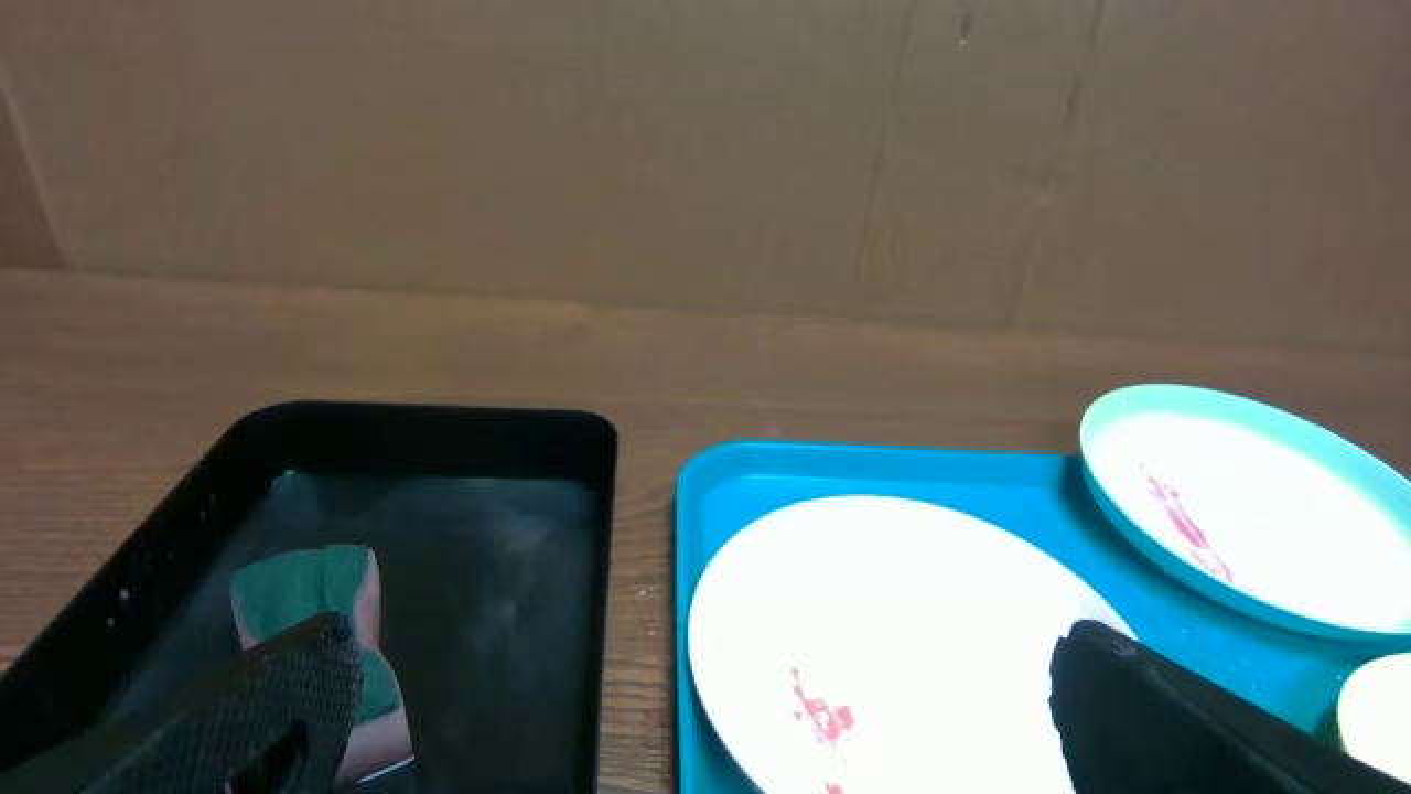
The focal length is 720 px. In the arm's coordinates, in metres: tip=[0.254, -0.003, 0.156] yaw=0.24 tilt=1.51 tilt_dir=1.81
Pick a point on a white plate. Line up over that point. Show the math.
White plate: pixel (885, 614)
Spot straight below the gripper: below the image
Offset right in the image ~ 0.094 m
Offset up in the image ~ 0.164 m
Image right, in the arm's axes = (cos(yaw), sin(yaw)) = (cos(0.24), sin(0.24)) = (0.971, 0.238)
Image up, in the arm's axes = (-sin(yaw), cos(yaw)) = (-0.238, 0.971)
Move = offset right * image right + offset up * image up = 0.094 * (0.971, 0.238) + 0.164 * (-0.238, 0.971) = (0.052, 0.182) m
New position = tip + move = (0.254, -0.003) + (0.052, 0.182) = (0.306, 0.179) m
Length of the move = sqrt(0.052**2 + 0.182**2) = 0.189 m
Lined up to begin with (within 0.02 m)? 0.189 >= 0.02, so no
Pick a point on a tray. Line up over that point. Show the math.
Tray: pixel (1282, 669)
Spot straight below the gripper: below the image
Offset right in the image ~ 0.270 m
Offset up in the image ~ 0.149 m
Image right, in the arm's axes = (cos(yaw), sin(yaw)) = (cos(0.24), sin(0.24)) = (0.971, 0.238)
Image up, in the arm's axes = (-sin(yaw), cos(yaw)) = (-0.238, 0.971)
Move = offset right * image right + offset up * image up = 0.270 * (0.971, 0.238) + 0.149 * (-0.238, 0.971) = (0.227, 0.209) m
New position = tip + move = (0.254, -0.003) + (0.227, 0.209) = (0.481, 0.206) m
Length of the move = sqrt(0.227**2 + 0.209**2) = 0.309 m
Lined up to begin with (within 0.02 m)? 0.309 >= 0.02, so no
